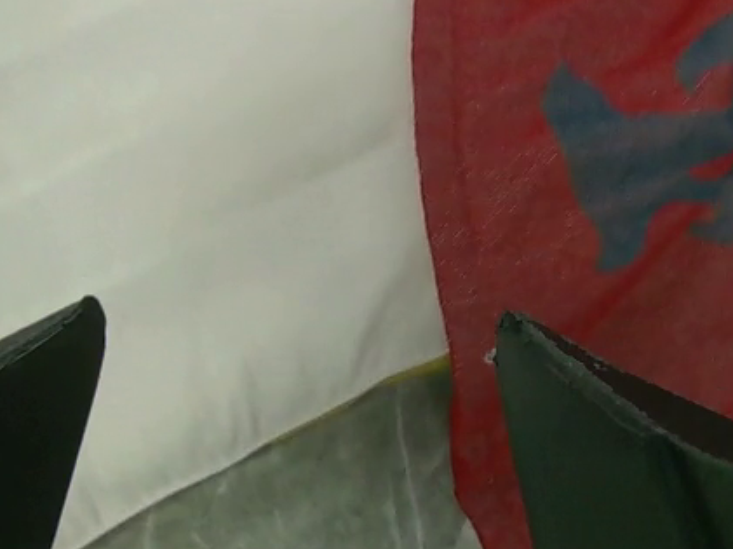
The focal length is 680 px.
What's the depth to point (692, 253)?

377 mm.

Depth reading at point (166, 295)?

304 mm.

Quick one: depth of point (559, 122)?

311 mm.

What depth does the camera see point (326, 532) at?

361 mm.

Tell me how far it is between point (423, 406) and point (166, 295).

152 mm.

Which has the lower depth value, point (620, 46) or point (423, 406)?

Point (620, 46).

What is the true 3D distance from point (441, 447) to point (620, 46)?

220 mm.

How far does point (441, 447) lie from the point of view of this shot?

370 mm.

